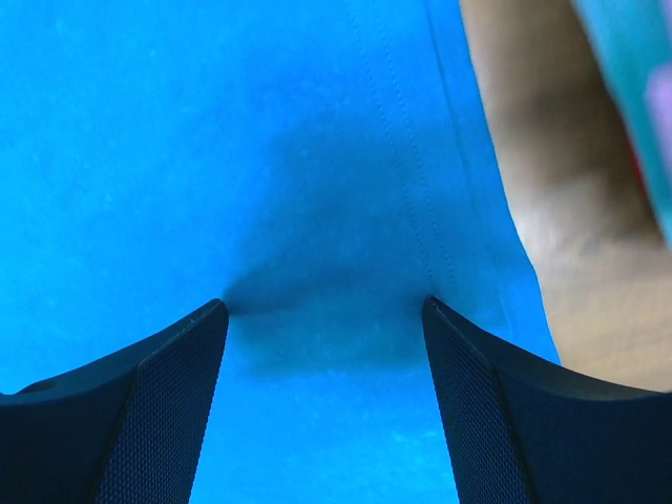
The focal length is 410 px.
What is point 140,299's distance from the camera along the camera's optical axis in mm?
155

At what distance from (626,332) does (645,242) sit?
3.5cm

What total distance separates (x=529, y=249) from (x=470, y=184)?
0.108 ft

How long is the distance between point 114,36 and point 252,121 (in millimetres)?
50

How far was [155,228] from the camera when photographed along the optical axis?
0.148 m

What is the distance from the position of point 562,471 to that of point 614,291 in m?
0.111

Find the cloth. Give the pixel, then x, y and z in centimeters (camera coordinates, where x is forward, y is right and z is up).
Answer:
(211,126), at (13.3, -4.1, 4.1)

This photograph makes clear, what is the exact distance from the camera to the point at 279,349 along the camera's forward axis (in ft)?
0.519

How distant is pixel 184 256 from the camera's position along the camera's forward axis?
14.9 centimetres

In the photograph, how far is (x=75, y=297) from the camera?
15.7 centimetres

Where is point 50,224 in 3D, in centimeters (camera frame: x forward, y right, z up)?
(14.8, -10.5, 1.1)

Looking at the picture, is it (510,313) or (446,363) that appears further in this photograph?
(510,313)

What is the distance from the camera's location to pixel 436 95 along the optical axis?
127 millimetres

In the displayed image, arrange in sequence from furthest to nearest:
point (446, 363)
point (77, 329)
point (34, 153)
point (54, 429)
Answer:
1. point (77, 329)
2. point (34, 153)
3. point (446, 363)
4. point (54, 429)

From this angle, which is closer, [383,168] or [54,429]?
[54,429]

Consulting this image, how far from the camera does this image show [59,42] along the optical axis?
0.129 metres

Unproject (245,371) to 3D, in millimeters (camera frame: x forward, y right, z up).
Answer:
(162, -37, -46)

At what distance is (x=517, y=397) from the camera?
72mm
